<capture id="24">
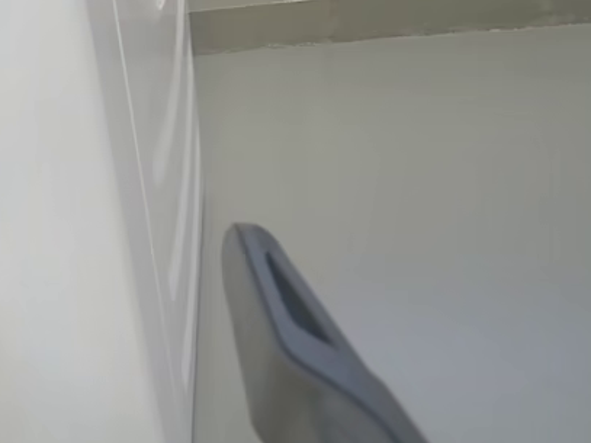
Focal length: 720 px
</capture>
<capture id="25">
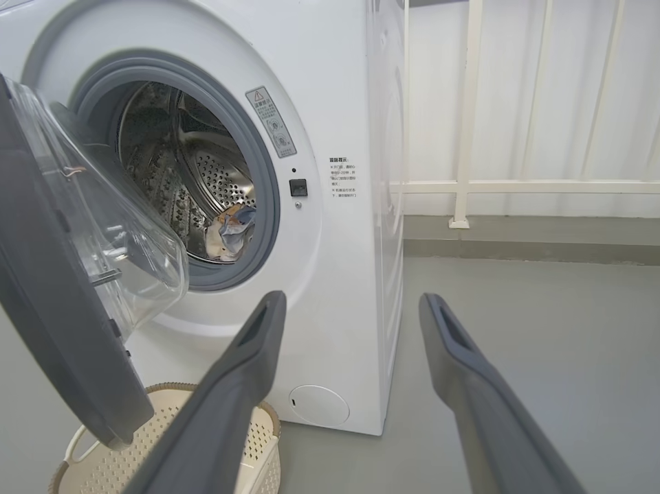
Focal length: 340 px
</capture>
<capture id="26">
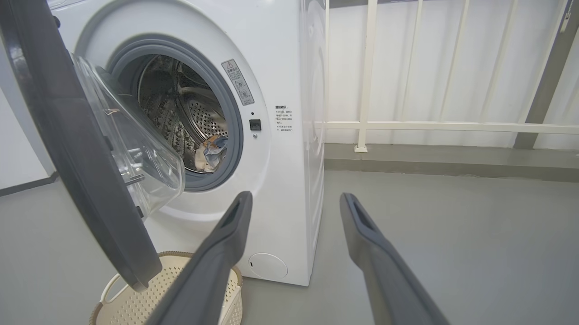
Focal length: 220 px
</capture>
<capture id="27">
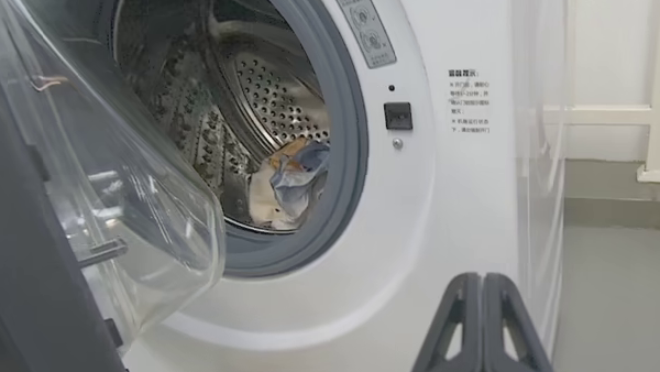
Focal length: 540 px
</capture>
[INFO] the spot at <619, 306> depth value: 33.0 in
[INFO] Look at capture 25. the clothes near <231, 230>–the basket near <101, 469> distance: 16.3 in
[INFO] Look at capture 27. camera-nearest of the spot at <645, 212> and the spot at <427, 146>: the spot at <427, 146>
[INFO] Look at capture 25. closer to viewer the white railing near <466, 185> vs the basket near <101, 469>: the basket
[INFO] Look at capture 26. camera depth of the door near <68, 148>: 6.8 in
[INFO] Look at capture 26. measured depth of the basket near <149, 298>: 21.1 in
